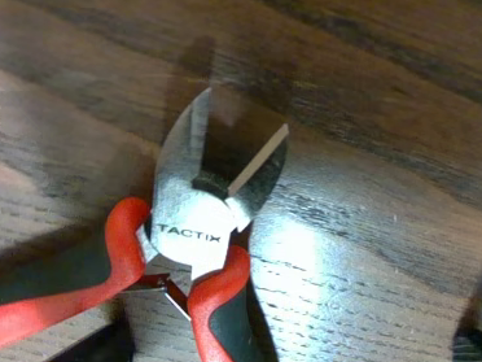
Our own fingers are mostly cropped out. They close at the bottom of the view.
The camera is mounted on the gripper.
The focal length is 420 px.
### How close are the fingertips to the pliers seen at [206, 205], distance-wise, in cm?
The pliers seen at [206, 205] is 5cm away.

